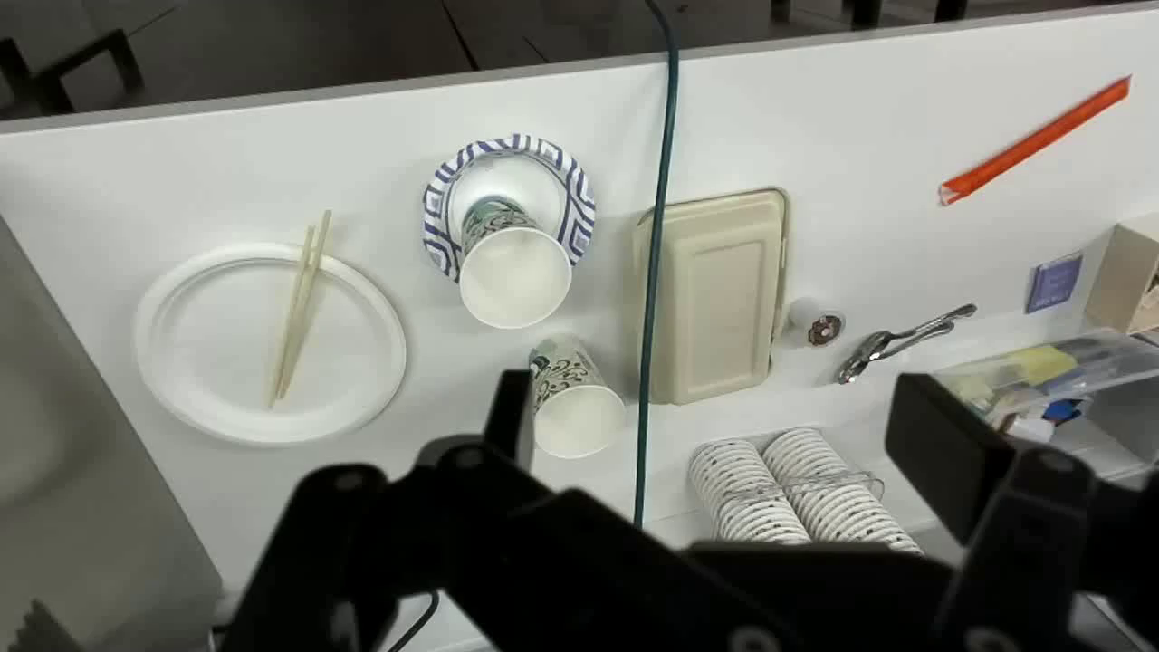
Question: Could you estimate how far the beige takeout box at (722, 308) is from the camera?
Options: 64 cm | 136 cm | 30 cm | 14 cm
Answer: 64 cm

Question: Work out how long the beige takeout box at (722, 308) is.
Options: 20 cm | 11 cm
Answer: 20 cm

Question: how far is the beige takeout box at (722, 308) from the white plate at (180, 362) in real life
Options: 50 cm | 27 cm
Answer: 50 cm

Question: What depth would a depth sensor at the camera report for the white plate at (180, 362)?
Options: 112 cm | 60 cm
Answer: 60 cm

Question: How far is the patterned paper cup at (578, 420) from the blue-rimmed plate at (436, 216)?
Options: 22 cm | 14 cm
Answer: 22 cm

Question: What's the distance from my viewpoint to the blue-rimmed plate at (436, 216)?
Options: 33 cm | 56 cm
Answer: 56 cm

